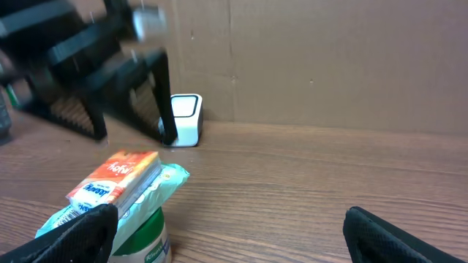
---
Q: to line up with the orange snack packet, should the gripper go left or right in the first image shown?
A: left
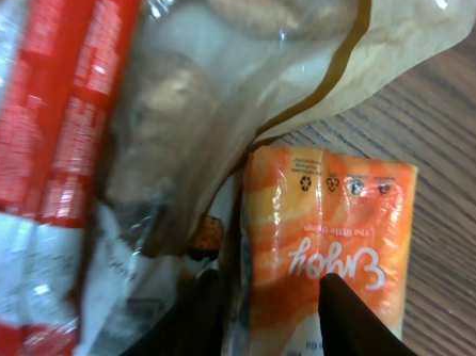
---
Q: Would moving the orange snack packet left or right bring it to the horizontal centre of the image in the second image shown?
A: left
